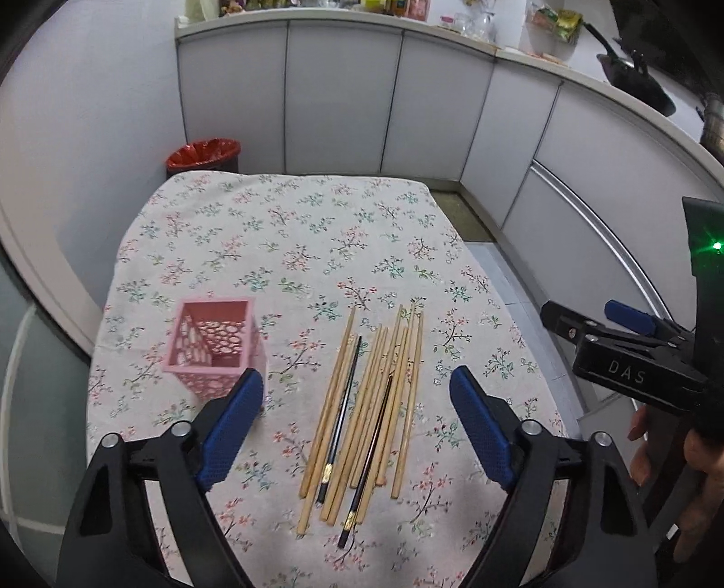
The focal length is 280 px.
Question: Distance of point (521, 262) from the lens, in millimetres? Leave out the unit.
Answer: 886

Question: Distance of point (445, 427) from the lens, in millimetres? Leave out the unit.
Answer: 275

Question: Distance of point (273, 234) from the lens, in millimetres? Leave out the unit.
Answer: 442

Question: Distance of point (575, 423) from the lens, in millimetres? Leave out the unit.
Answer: 578

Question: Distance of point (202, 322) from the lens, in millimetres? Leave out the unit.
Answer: 251

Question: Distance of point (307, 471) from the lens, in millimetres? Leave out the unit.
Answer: 231

